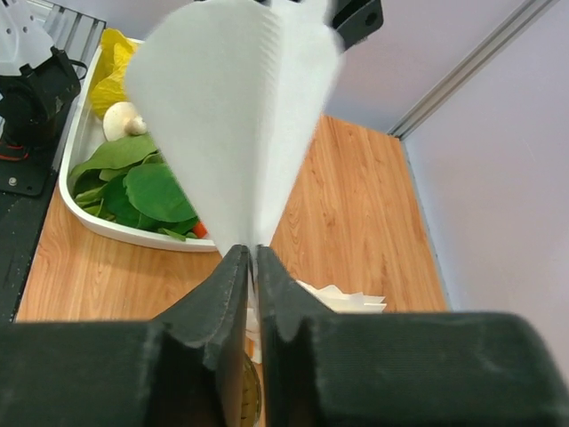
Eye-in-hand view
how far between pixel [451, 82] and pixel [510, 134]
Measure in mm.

203

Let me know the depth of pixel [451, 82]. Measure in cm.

87.2

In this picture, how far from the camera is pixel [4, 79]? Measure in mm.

404

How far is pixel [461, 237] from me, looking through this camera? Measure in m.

0.791

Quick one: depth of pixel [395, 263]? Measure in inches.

29.5

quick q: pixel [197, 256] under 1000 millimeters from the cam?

Yes.

